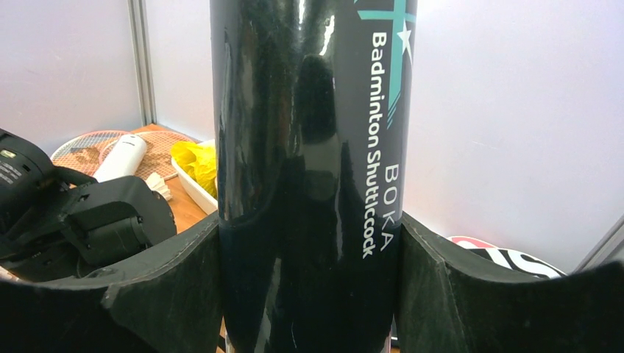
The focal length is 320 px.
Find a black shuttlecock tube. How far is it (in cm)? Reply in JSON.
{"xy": [313, 56], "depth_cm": 7.9}
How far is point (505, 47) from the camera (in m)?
0.545
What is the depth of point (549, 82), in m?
0.538
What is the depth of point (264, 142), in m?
0.086
